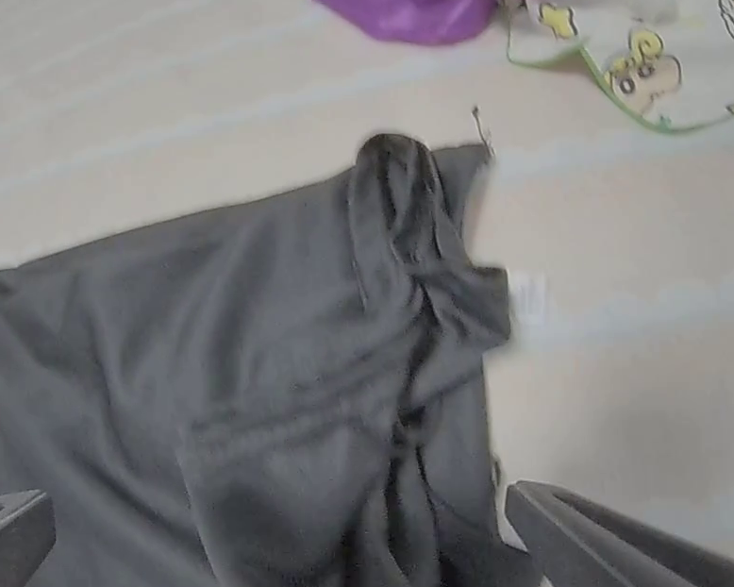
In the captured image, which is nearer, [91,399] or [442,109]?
[91,399]

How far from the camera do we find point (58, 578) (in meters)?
0.17

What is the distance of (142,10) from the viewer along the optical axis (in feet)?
1.21

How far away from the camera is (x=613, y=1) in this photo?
7.95 inches

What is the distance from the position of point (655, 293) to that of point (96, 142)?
1.118ft

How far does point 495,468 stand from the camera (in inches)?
6.73

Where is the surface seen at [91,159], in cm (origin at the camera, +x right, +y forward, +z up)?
(-18.7, 29.3, 9.1)

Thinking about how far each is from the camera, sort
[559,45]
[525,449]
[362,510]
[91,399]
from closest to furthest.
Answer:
[362,510]
[525,449]
[91,399]
[559,45]

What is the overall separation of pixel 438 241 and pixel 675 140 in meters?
0.13

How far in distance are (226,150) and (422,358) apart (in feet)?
0.55

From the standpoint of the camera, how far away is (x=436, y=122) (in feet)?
0.79

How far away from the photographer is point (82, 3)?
418 mm

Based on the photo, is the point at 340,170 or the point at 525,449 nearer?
the point at 525,449

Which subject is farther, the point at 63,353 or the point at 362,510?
the point at 63,353

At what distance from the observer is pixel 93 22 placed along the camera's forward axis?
15.22 inches

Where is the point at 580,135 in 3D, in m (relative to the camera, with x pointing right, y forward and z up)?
(0.102, 0.220, 0.072)

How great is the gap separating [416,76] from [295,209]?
0.11 m

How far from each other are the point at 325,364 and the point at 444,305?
5.1 cm

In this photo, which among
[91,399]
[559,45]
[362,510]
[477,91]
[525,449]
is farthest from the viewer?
[477,91]

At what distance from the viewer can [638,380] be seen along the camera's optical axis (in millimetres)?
173

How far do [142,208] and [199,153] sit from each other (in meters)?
0.05

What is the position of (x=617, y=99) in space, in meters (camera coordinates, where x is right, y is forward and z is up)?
(0.125, 0.221, 0.091)

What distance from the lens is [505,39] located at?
25.3 centimetres
